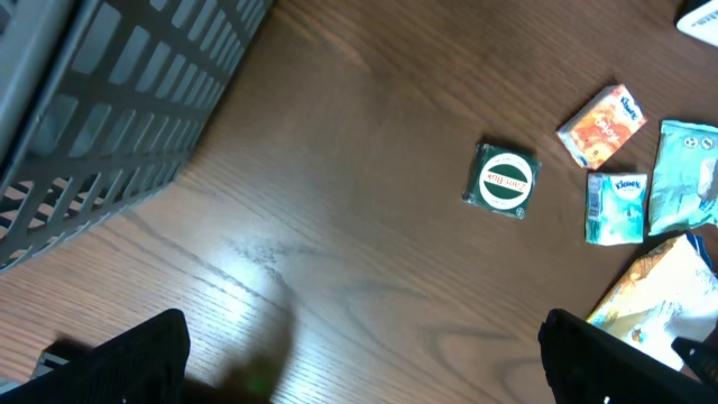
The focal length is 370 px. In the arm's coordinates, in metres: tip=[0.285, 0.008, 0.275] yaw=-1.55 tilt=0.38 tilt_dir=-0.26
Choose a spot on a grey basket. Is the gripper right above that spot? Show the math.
Grey basket: pixel (101, 101)
Where the gripper would land: (329, 210)
Gap right in the picture ≈ -0.102 m
Gap up in the picture ≈ 0.070 m
Picture right, in the arm's axes = (cos(yaw), sin(yaw)) = (cos(-1.55), sin(-1.55)) = (0.021, -1.000)
Picture up, in the arm's axes = (-sin(yaw), cos(yaw)) = (1.000, 0.021)
Move = gap right × picture right + gap up × picture up = -0.102 × (0.021, -1.000) + 0.070 × (1.000, 0.021) = (0.068, 0.103) m
Goal = tip + move = (0.285, 0.008) + (0.068, 0.103) = (0.353, 0.111) m
Length of the move = √(0.068² + 0.103²) = 0.123 m
Lined up (within 0.02 m)? 0.123 ≥ 0.02, so no
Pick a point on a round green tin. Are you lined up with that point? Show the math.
Round green tin: pixel (505, 178)
Where the gripper would land: (329, 210)
Gap right in the picture ≈ 0.175 m
Gap up in the picture ≈ 0.035 m
Picture right, in the arm's axes = (cos(yaw), sin(yaw)) = (cos(-1.55), sin(-1.55)) = (0.021, -1.000)
Picture up, in the arm's axes = (-sin(yaw), cos(yaw)) = (1.000, 0.021)
Move = gap right × picture right + gap up × picture up = 0.175 × (0.021, -1.000) + 0.035 × (1.000, 0.021) = (0.039, -0.174) m
Goal = tip + move = (0.285, 0.008) + (0.039, -0.174) = (0.324, -0.166) m
Length of the move = √(0.039² + (-0.174)²) = 0.178 m
Lined up (within 0.02 m)? 0.178 ≥ 0.02, so no
